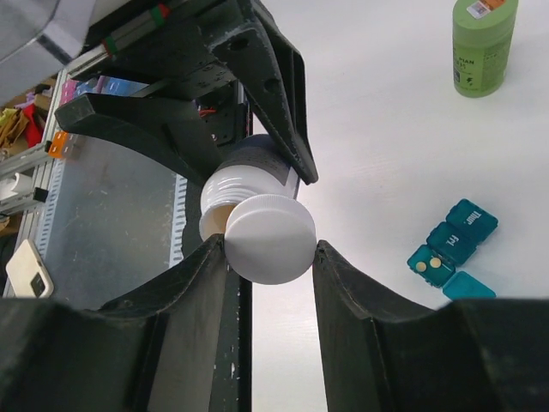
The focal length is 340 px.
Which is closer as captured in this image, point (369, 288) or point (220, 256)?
point (369, 288)

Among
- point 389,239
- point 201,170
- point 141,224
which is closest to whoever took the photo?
point 201,170

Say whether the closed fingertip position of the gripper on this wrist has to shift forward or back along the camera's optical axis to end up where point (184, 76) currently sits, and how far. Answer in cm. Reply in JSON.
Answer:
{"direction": "forward", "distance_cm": 2.8}

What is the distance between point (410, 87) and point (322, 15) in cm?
20.3

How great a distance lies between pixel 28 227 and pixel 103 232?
0.868 feet

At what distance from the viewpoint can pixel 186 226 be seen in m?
0.513

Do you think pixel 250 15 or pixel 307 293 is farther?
pixel 307 293

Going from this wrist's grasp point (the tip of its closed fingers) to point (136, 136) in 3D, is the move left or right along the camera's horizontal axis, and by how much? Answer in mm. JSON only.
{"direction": "left", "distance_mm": 68}

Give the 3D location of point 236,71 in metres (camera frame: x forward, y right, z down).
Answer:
(0.143, -0.017, -0.057)

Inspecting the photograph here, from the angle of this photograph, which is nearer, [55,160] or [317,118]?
[317,118]

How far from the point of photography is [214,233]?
0.495 feet

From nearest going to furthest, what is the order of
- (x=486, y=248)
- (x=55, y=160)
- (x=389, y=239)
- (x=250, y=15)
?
(x=250, y=15) < (x=486, y=248) < (x=389, y=239) < (x=55, y=160)

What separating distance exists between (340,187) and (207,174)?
0.792 ft

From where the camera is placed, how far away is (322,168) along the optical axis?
0.436m

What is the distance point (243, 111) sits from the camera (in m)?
0.527

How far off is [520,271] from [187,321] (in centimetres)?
33.4

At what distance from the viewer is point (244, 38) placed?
125 mm

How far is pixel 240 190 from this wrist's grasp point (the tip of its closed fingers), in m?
0.032

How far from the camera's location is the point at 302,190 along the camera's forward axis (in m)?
0.441

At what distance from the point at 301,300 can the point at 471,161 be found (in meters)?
0.242

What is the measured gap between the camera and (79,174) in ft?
2.291

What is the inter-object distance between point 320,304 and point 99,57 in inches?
5.35

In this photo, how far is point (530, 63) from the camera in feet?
1.165

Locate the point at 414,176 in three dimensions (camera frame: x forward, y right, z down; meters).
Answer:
(0.378, 0.157, -0.033)

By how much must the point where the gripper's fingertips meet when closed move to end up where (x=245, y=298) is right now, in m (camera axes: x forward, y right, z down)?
(0.287, -0.036, 0.102)

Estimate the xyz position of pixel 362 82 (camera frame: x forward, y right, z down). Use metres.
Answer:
(0.447, 0.116, -0.164)

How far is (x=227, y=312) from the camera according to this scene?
43.8cm
